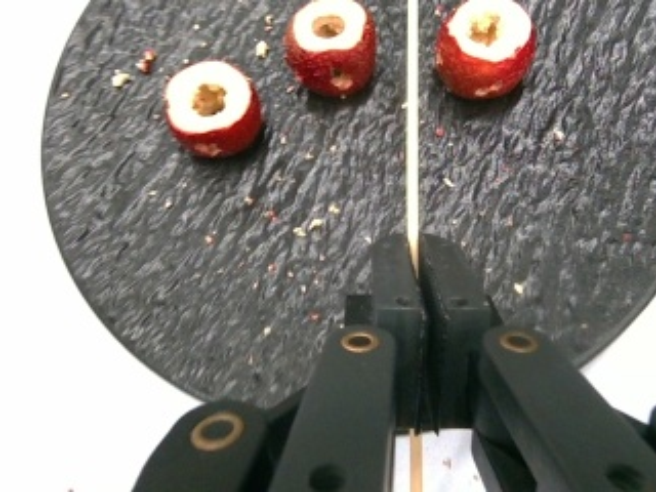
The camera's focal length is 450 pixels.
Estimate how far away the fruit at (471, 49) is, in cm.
13.6
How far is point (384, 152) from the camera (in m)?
0.148
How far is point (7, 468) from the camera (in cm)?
13.7
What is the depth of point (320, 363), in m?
0.066
